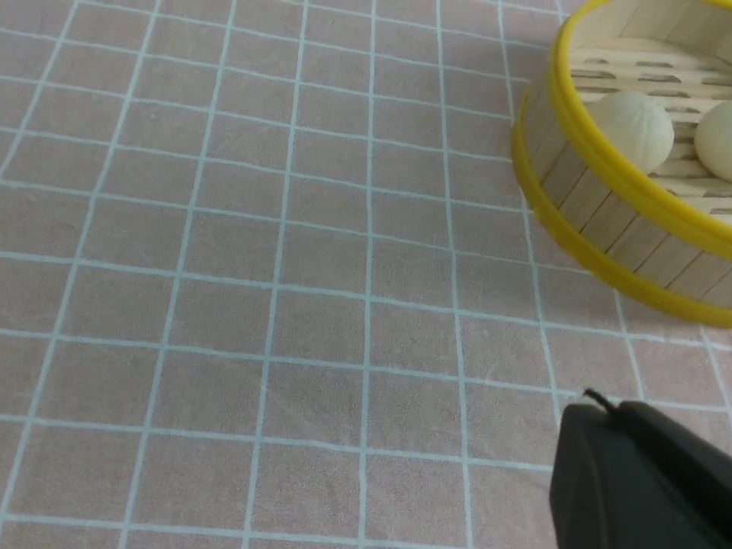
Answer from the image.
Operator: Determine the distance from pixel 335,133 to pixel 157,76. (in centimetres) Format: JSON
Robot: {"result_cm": 11.6}
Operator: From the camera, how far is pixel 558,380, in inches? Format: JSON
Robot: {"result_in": 14.4}
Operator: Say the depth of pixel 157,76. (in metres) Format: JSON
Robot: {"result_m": 0.426}
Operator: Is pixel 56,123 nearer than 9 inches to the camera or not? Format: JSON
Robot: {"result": false}
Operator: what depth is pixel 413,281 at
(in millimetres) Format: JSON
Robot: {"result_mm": 380}
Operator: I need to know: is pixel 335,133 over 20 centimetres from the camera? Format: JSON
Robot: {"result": true}
